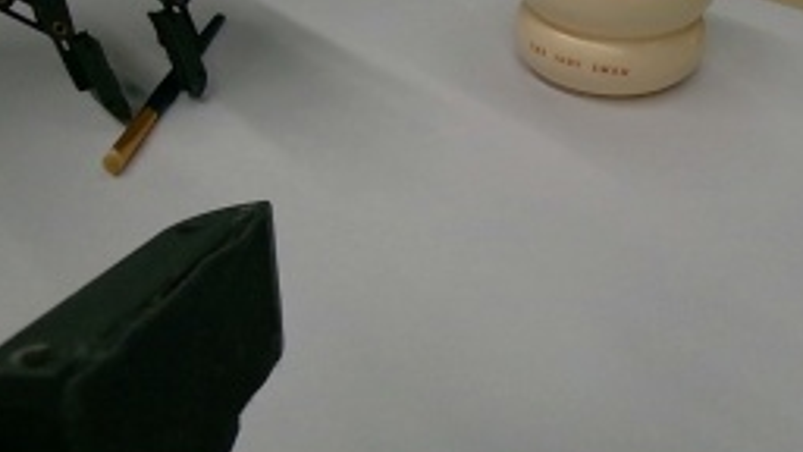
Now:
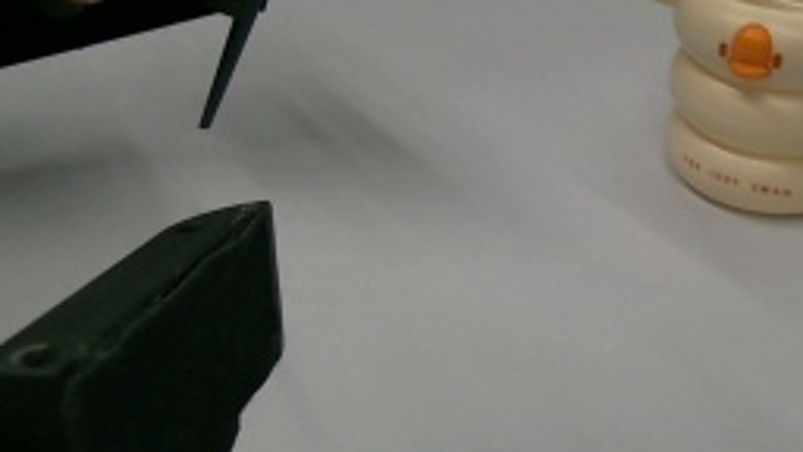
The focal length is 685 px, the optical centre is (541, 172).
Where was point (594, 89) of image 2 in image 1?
out of view
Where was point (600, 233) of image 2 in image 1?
[453, 119]
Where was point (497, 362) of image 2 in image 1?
[353, 232]
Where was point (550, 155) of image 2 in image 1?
[403, 53]
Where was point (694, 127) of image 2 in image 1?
[540, 16]
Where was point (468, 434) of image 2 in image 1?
[326, 294]
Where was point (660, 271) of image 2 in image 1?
[510, 148]
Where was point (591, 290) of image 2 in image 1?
[444, 166]
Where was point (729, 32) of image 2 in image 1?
out of view
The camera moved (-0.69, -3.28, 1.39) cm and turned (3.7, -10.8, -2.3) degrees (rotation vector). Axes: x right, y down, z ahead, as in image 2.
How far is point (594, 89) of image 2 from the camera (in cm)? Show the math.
In image 1: out of view, so can't triangulate
Depth by eye ~ 43.6 cm
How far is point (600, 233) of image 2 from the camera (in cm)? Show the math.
In image 1: (453, 119)
Lens distortion: small
With the camera's turn undone = (453, 119) rotated by (-3.7, 10.8, 2.3) degrees = (584, 163)
Shift in y = 163 - 233 = -70 px
Pixels from centre = 163 - 172 = -9 px
Depth = (focal length * move down - pixels from centre * move ahead) / shift = (685 * (-3.28) - (-9) * 1.39) / (-70) = (-2246.8 - (-12.51)) / (-70) = -2234.29 / (-70) = 31.9 cm
